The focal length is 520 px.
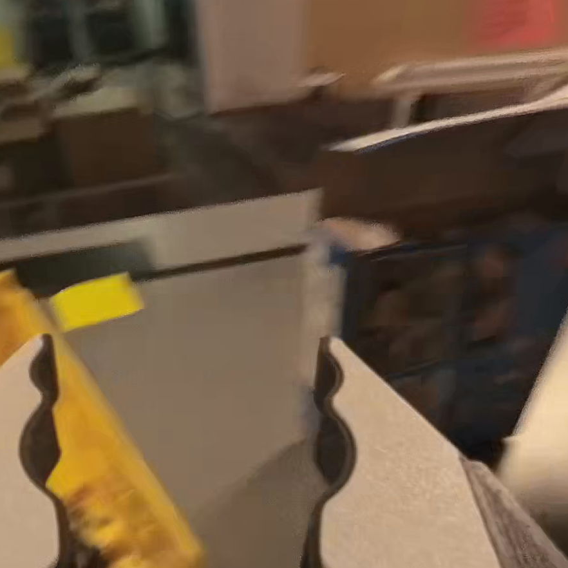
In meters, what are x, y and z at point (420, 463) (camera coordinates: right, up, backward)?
(0.023, -0.032, -0.091)

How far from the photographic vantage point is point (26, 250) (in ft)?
2.060

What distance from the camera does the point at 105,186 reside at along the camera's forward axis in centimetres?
289.1

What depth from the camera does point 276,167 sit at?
309.8cm

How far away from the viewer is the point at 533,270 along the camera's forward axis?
298 millimetres

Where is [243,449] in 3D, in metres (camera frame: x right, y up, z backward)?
(-0.029, -0.117, -0.351)

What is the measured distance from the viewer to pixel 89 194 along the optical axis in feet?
9.219

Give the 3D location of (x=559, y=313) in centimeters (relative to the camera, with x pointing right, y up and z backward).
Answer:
(14.7, -2.1, -31.9)

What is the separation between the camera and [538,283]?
30.3 centimetres

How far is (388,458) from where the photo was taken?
91mm

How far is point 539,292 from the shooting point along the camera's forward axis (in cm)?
30.6

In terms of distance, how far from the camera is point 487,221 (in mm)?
318
